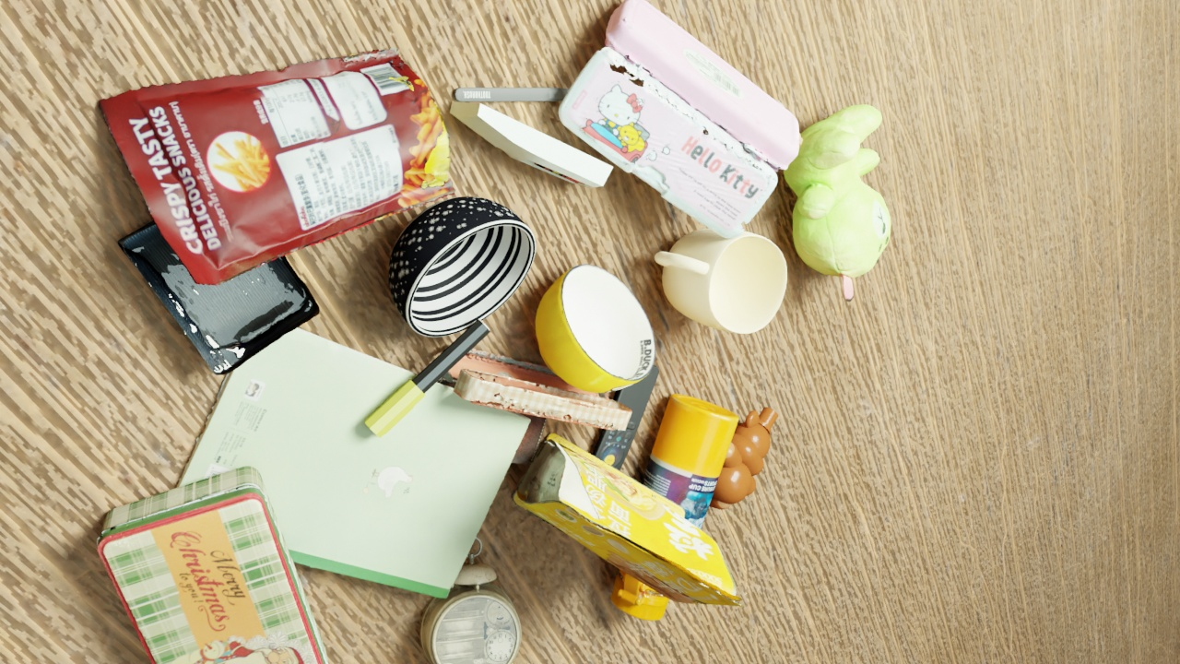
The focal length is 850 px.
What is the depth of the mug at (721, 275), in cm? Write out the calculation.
Edge pixels: (661, 281), (787, 281)
Physical size ~ 12.3 cm
Size in the image = 787 - 661 = 126 px
Distance = focal length * physical size / size in the image = 850 * 12.3 / 126 = 83.0 cm
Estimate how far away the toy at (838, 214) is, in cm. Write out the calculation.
Edge pixels: (833, 113), (850, 300)
Physical size ~ 20.1 cm
Size in the image = sqrt((850 - 833)**2 + (300 - 113)**2) = 188 px
Distance = focal length * physical size / size in the image = 850 * 20.1 / 188 = 90.9 cm
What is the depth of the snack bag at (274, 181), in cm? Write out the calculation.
Edge pixels: (144, 197), (428, 87)
Physical size ~ 21.1 cm
Size in the image = sqrt((428 - 144)**2 + (197 - 87)**2) = 305 px
Distance = focal length * physical size / size in the image = 850 * 21.1 / 305 = 58.8 cm
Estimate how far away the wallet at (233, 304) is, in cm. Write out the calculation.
Edge pixels: (148, 222), (249, 358)
Physical size ~ 12.0 cm
Size in the image = sqrt((249 - 148)**2 + (358 - 222)**2) = 169 px
Distance = focal length * physical size / size in the image = 850 * 12.0 / 169 = 60.4 cm
